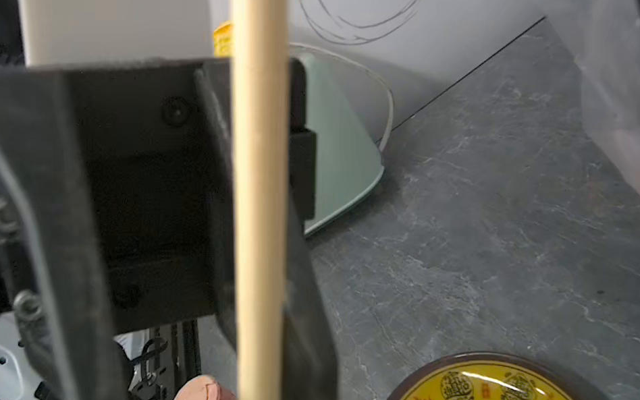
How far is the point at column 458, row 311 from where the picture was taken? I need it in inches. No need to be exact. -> 16 in
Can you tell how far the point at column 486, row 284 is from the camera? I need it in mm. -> 402 mm
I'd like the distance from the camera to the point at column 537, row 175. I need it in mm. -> 459 mm
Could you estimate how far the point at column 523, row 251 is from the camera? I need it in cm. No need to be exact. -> 41 cm
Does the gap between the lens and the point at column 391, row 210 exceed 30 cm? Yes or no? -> yes
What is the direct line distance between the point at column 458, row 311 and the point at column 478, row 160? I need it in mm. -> 182 mm
